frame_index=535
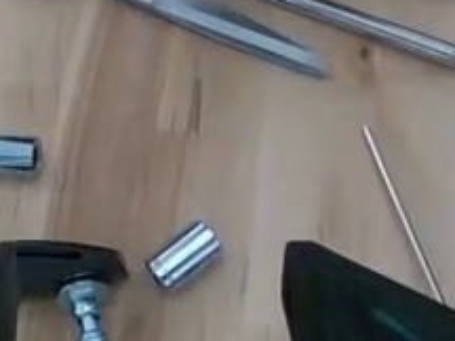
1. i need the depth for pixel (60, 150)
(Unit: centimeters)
28.5
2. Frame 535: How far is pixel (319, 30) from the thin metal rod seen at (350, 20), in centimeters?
1.4
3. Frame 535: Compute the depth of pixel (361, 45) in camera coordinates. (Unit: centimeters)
30.8
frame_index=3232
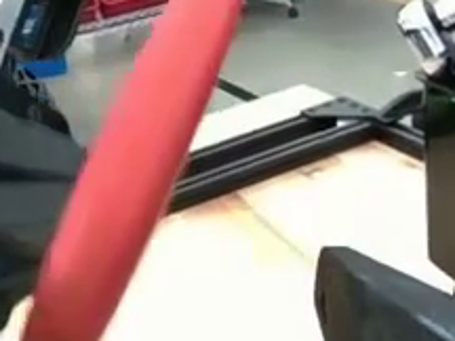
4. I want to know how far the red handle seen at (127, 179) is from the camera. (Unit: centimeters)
10.3
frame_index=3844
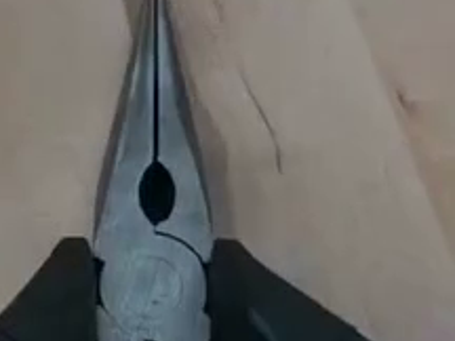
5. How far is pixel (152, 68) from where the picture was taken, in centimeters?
10.3
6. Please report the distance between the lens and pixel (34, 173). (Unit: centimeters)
9.7
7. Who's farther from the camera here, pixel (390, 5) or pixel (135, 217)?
pixel (390, 5)
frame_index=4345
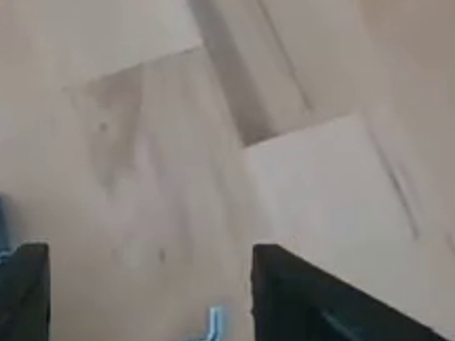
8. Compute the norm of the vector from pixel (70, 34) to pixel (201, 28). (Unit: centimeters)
3.6
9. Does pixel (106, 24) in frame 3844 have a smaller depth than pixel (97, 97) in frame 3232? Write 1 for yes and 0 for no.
1
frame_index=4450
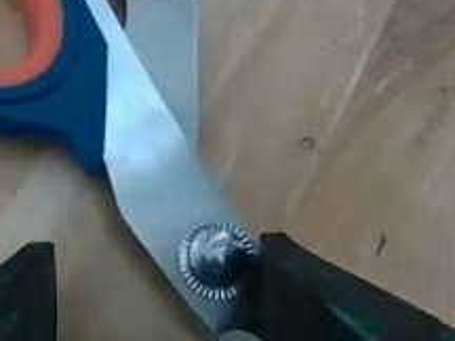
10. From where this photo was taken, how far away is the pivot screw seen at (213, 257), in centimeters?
8.6
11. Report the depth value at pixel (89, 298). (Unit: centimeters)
8.2
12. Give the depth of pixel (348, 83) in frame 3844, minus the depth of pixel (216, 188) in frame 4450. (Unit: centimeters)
2.5
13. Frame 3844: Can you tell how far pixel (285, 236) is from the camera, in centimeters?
10.3
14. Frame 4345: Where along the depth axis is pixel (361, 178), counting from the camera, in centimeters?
18.7
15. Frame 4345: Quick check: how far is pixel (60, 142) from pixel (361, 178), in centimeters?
8.0
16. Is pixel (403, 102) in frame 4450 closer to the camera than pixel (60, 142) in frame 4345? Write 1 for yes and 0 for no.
1
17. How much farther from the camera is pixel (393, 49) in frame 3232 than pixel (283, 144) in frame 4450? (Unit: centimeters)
328.5
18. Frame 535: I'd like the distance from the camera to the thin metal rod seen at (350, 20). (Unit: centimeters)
30.5
